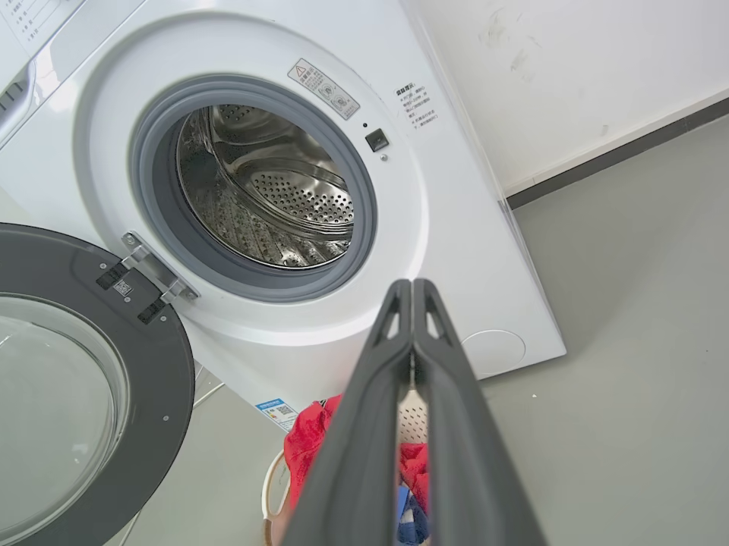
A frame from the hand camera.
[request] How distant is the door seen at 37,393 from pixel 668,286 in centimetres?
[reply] 96.5 centimetres
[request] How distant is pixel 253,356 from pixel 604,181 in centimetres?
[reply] 94.1 centimetres
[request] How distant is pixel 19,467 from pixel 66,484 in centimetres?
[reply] 6.0 centimetres
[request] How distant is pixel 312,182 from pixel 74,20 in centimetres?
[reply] 52.0 centimetres
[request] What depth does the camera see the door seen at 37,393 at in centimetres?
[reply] 50.7 centimetres
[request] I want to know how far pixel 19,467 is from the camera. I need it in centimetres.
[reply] 49.5 centimetres
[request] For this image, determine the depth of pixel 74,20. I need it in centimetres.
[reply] 42.2 centimetres
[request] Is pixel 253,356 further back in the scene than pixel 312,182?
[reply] no
